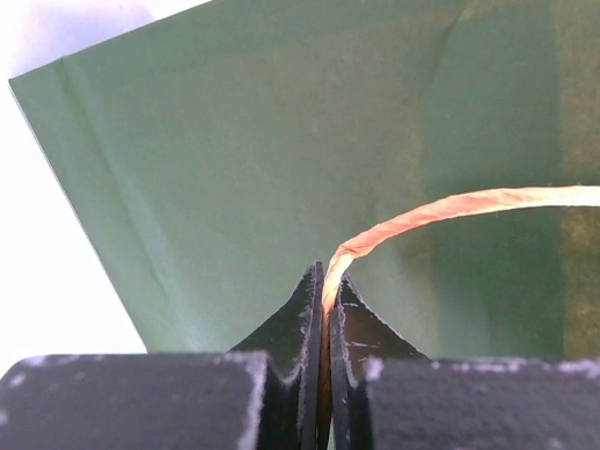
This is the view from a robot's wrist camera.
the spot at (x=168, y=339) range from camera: 29 cm
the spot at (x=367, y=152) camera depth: 17 cm
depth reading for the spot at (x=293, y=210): 20 cm
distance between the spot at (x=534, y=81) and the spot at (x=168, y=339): 25 cm
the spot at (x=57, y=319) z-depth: 27 cm
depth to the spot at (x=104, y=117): 23 cm
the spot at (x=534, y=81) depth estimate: 12 cm
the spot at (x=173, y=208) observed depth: 24 cm
